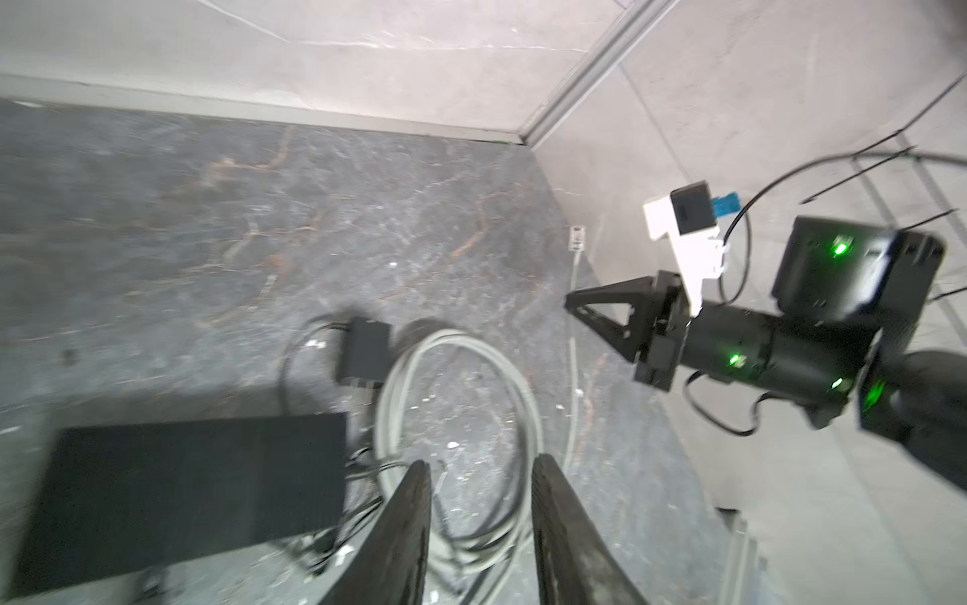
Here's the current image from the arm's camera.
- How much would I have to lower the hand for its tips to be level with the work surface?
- Roughly 20.9 cm
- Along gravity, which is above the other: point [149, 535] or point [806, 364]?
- Point [806, 364]
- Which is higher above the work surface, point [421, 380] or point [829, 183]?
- Point [829, 183]
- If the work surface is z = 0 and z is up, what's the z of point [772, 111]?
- Roughly 29.4 cm
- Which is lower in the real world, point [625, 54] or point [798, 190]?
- Point [625, 54]
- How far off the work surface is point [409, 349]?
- Roughly 0.0 cm
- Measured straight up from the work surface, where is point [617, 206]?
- Roughly 6.6 cm
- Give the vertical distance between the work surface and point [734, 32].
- Roughly 30.5 cm
